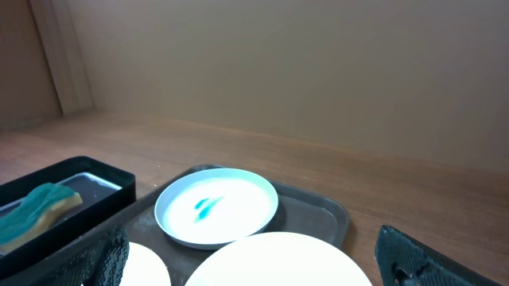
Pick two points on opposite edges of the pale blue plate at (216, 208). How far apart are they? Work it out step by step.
True span: about 18.5 cm
Opposite edges: (162, 228), (271, 184)
Span in the image = sqrt((271 - 162)^2 + (228 - 184)^2) = 118 px
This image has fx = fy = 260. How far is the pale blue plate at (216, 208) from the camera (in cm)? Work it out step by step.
Distance = focal length * true span / span in the image = 260 * 18.5 / 118 = 40.8 cm
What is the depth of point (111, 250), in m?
0.084
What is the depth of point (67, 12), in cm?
86.7
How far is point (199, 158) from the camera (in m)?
0.579
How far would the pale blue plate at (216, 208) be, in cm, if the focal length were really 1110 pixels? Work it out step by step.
Distance = focal length * true span / span in the image = 1110 * 18.5 / 118 = 174.0 cm
